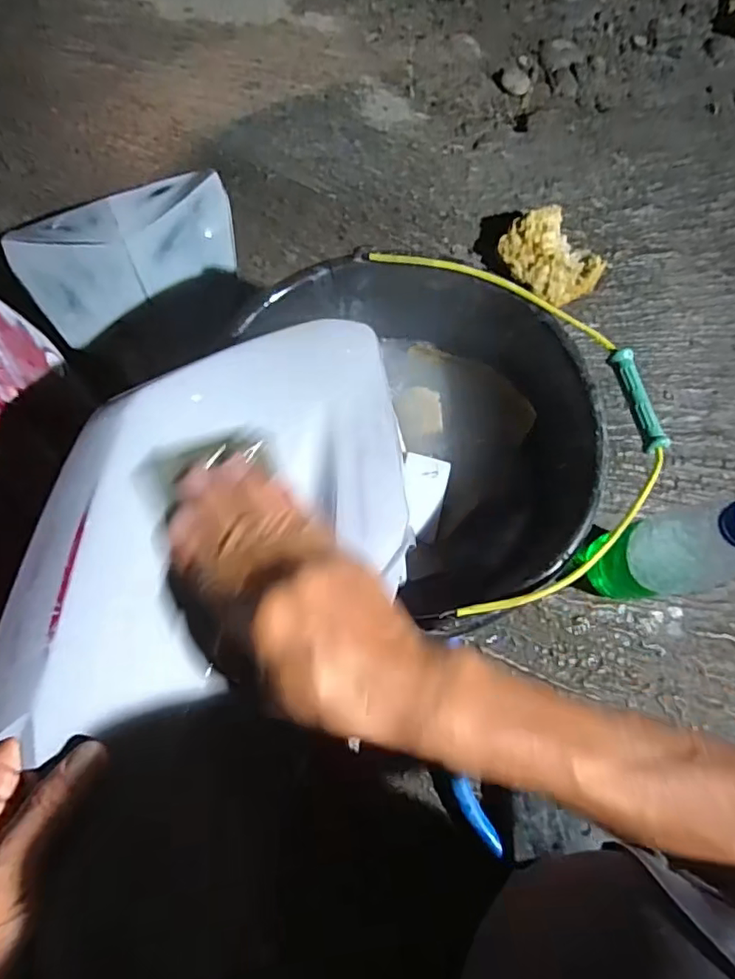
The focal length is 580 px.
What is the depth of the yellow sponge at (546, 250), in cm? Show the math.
Edge pixels: (517, 217), (583, 296)
Physical size ≈ 11.7 cm
Apparent size = sqrt((583 - 517)^2 + (296 - 217)^2) = 103 px
Depth = focal length * physical size / apparent size = 580 * 11.7 / 103 = 65.9 cm
